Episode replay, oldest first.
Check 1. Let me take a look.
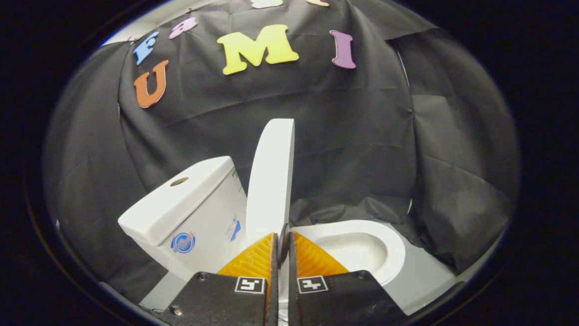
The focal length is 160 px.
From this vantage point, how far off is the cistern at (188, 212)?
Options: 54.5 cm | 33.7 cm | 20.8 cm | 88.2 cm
20.8 cm
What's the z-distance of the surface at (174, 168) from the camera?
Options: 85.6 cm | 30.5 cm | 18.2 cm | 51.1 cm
85.6 cm
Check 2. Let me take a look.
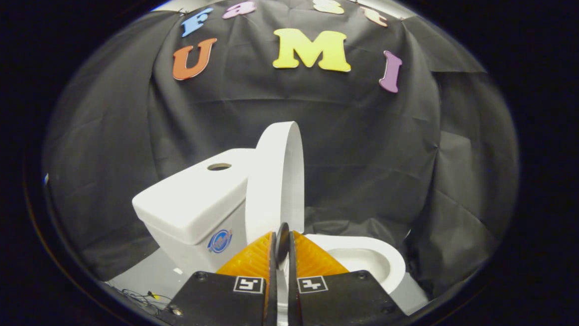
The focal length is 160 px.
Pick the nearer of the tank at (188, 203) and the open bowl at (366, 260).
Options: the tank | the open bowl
the tank
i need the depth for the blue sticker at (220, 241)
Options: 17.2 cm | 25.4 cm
17.2 cm
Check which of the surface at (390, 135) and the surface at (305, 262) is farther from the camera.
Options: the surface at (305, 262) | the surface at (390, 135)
the surface at (390, 135)
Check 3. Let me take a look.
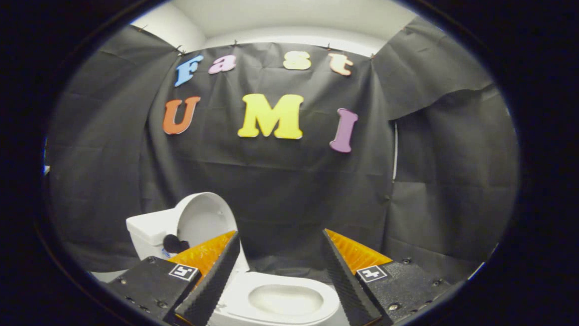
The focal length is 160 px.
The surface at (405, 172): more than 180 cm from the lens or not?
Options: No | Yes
No
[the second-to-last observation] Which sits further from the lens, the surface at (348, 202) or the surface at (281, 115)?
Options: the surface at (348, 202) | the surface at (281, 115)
the surface at (348, 202)
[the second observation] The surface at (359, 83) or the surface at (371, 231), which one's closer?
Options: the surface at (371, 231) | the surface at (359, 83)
the surface at (359, 83)
